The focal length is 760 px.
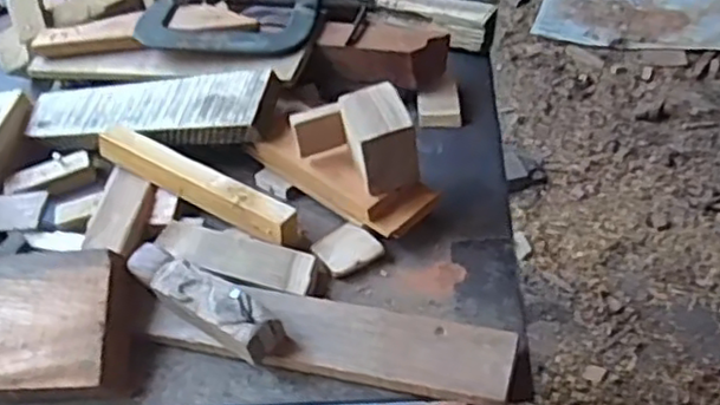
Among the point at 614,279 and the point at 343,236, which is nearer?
the point at 343,236

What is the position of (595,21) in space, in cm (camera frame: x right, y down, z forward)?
(65.8, -50.3, 212.6)

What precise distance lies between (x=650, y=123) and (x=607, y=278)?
0.52 m

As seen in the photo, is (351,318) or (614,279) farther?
(614,279)

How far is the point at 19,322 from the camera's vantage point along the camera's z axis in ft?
1.55

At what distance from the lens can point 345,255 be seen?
20.05 inches

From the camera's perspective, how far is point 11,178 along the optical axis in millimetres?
614

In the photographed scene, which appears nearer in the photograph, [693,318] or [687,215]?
[693,318]

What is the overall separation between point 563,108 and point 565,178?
0.920 ft

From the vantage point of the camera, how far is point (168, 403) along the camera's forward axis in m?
0.46

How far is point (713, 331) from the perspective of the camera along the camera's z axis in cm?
127.1

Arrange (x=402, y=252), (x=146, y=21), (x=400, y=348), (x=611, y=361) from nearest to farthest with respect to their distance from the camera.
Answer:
(x=400, y=348), (x=402, y=252), (x=146, y=21), (x=611, y=361)

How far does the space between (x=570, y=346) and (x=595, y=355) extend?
0.145 feet

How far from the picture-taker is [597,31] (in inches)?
81.86

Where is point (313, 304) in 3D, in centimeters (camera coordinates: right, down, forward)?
(-2.8, 6.4, 47.7)

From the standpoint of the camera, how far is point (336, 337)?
1.494 ft

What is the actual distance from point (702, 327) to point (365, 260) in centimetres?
99.1

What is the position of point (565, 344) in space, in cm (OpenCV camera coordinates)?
(35.9, 24.8, 130.8)

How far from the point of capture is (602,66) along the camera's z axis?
1955 millimetres

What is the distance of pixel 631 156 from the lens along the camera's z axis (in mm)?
1672

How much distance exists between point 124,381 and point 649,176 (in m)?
1.38

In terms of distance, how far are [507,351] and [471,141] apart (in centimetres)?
20.9

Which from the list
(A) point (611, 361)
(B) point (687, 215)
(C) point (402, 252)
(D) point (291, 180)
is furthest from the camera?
(B) point (687, 215)
